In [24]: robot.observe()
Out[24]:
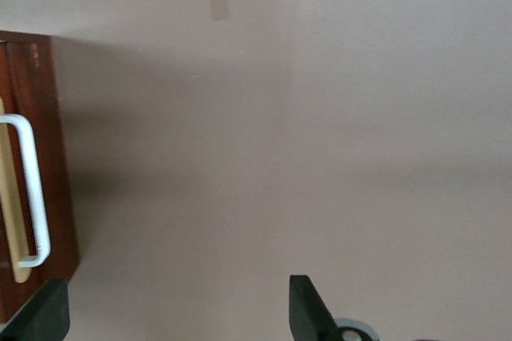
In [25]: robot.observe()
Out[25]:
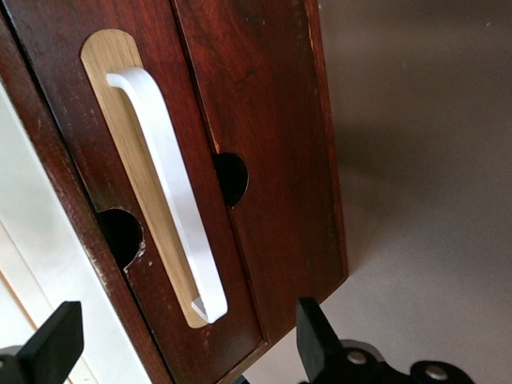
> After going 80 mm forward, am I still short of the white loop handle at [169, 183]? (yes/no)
no
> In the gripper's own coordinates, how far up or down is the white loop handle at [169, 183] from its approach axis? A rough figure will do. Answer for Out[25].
up 40 mm
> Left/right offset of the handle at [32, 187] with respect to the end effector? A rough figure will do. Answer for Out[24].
left 165 mm
